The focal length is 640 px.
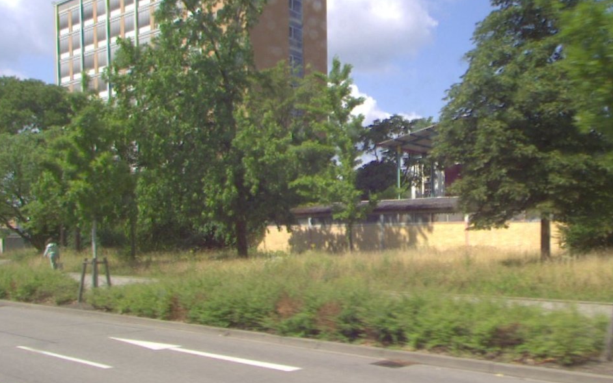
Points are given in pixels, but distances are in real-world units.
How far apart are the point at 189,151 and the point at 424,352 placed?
22278 millimetres

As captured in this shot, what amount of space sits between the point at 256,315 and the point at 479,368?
4.83m

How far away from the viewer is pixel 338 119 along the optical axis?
82.9 feet

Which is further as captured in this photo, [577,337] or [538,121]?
[538,121]

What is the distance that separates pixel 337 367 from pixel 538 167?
1275 centimetres

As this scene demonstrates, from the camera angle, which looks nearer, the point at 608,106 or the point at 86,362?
the point at 608,106

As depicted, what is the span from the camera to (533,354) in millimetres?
7895

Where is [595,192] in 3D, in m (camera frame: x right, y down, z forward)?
(9.92, 0.02, 21.27)

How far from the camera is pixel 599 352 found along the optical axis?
26.9ft

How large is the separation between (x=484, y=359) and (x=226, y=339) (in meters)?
4.76

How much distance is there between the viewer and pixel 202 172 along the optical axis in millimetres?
28856

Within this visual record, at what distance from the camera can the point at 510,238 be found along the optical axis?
31.0 metres

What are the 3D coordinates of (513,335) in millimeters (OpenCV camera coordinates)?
(2785, 1853, 8283)

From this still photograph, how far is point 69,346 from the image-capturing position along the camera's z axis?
10588mm

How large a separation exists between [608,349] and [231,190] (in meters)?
22.0

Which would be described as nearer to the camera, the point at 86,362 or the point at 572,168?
the point at 86,362

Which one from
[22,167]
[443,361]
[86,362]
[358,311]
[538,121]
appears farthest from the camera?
[22,167]

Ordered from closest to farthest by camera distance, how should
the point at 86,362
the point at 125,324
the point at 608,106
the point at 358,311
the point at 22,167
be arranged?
1. the point at 608,106
2. the point at 86,362
3. the point at 358,311
4. the point at 125,324
5. the point at 22,167

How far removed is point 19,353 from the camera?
390 inches

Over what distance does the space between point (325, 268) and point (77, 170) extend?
7553mm

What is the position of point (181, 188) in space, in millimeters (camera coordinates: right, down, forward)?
(-5525, -60, 29209)

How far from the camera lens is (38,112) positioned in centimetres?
7684

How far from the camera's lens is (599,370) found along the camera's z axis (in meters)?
7.32
